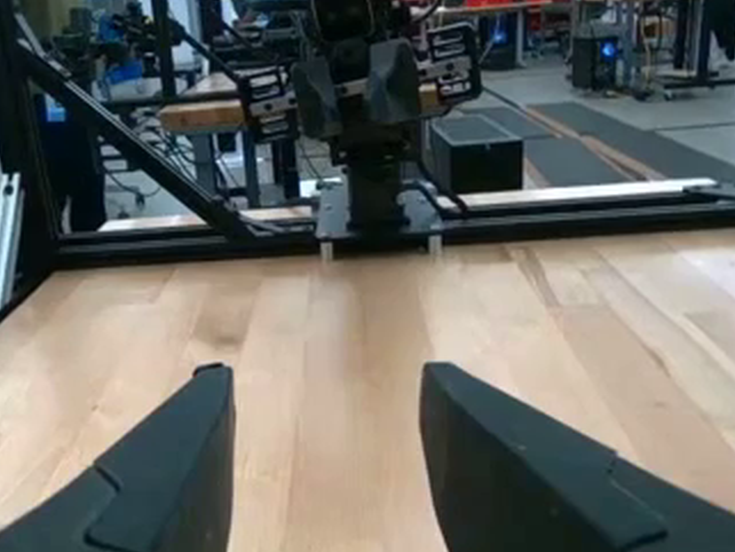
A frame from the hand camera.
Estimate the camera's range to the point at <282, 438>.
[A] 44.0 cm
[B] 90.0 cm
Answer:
[A]
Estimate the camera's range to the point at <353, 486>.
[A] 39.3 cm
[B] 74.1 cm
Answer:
[A]
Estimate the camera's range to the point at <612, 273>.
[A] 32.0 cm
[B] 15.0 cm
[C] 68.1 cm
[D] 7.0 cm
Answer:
[C]
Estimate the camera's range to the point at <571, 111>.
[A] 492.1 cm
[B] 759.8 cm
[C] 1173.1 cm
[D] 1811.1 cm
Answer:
[A]
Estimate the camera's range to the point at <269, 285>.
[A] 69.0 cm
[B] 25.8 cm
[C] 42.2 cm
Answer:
[A]
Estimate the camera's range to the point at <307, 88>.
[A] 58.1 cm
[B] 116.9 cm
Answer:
[A]
